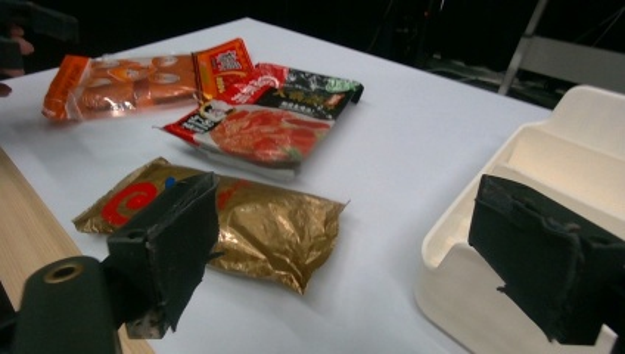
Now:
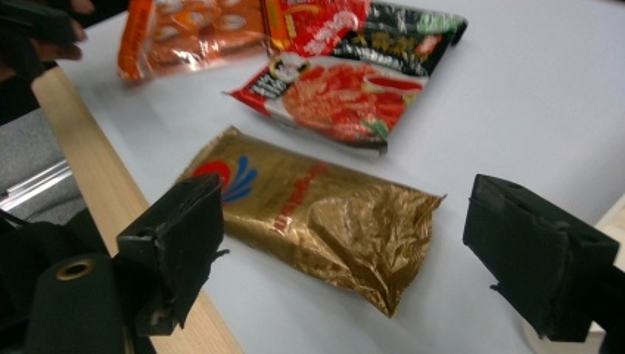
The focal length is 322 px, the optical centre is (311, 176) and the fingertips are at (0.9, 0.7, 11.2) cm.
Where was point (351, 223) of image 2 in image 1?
[269, 224]
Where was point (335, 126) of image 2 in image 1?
[256, 151]
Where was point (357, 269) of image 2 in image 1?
[274, 260]
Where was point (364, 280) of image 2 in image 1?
[280, 267]
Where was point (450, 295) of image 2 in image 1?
[357, 284]
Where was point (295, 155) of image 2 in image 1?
[219, 175]
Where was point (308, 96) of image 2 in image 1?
[234, 131]
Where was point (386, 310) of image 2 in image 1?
[300, 289]
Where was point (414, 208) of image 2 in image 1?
[324, 213]
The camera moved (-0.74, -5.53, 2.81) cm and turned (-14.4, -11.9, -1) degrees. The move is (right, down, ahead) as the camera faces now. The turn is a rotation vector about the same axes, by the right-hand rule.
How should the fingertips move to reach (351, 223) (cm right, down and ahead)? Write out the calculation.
Match in image 1: (269, 224)
Lens distortion: small
Corrected for the turn = (269, 224) rotated by (14.4, 11.9, 1) degrees = (336, 142)
Disparity in y = 142 − 223 = -81 px
Pixels from centre = 142 − 176 = -34 px
Depth = (focal length × move down − pixels from centre × move ahead) ÷ disparity = (322 × (-5.53) − (-34) × 2.81) ÷ (-81) = (-1780.66 − (-95.54)) ÷ (-81) = -1685.12 ÷ (-81) = 20.8 cm
Right of the camera = (x − centre x) × depth ÷ focal length = (351 − 311) × 20.8 ÷ 322 = 2.6 cm
Down from the camera = (y − centre y) × depth ÷ focal length = (223 − 176) × 20.8 ÷ 322 = 3.0 cm
From the fingertips = (right, down, depth) − fingertips = (2.6, 3.0, 20.8) − (0.9, 0.7, 11.2) = (1.7, 2.3, 9.6) cm
Would the fingertips close on that exact spot? no
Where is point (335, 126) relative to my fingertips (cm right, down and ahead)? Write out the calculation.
Match in image 1: (256, 151)
Lens distortion: small
Corrected for the turn = (256, 151) rotated by (14.4, 11.9, 1) degrees = (324, 66)
Disparity in y = 66 − 126 = -60 px
Pixels from centre = 66 − 176 = -110 px
Depth = (focal length × move down − pixels from centre × move ahead) ÷ disparity = (322 × (-5.53) − (-110) × 2.81) ÷ (-60) = (-1780.66 − (-309.1)) ÷ (-60) = -1471.56 ÷ (-60) = 24.5 cm
Right of the camera = (x − centre x) × depth ÷ focal length = (335 − 311) × 24.5 ÷ 322 = 1.8 cm
Down from the camera = (y − centre y) × depth ÷ focal length = (126 − 176) × 24.5 ÷ 322 = -3.8 cm
From the fingertips = (right, down, depth) − fingertips = (1.8, -3.8, 24.5) − (0.9, 0.7, 11.2) = (0.9, -4.5, 13.3) cm
Would the fingertips close on that exact spot? no
